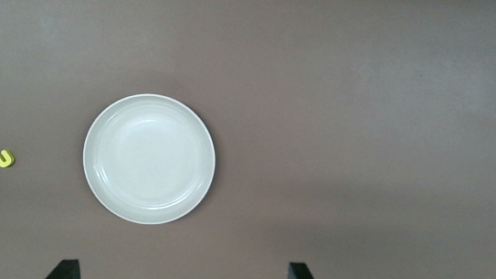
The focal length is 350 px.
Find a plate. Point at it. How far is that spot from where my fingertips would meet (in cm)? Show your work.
Where the fingertips would meet: at (187, 270), depth ≈ 16.4 cm
Plate: at (148, 154), depth ≈ 55.0 cm
Ahead = object depth - fingertip depth = 55.0 - 16.4 = 38.6 cm
Right of the fingertips ≈ -8.6 cm
Down from the fingertips ≈ -4.0 cm
Straight-line distance = sqrt(ahead^2 + right^2 + down^2) = sqrt(38.6^2 + (-8.6)^2 + (-4.0)^2) = 39.7 cm
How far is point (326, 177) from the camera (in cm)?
55.7
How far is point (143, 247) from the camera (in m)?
0.574
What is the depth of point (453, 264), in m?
0.572
